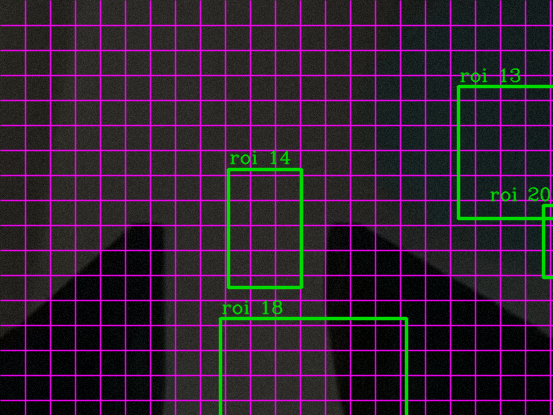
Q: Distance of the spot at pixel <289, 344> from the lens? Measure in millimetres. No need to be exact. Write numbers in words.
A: Two hundred seven millimetres.
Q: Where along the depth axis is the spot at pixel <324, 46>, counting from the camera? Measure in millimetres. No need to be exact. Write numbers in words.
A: Two hundred seven millimetres.
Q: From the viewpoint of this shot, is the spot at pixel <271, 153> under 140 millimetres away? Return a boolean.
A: False
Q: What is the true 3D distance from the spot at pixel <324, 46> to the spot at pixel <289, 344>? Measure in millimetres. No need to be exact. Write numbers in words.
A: Seventy millimetres.
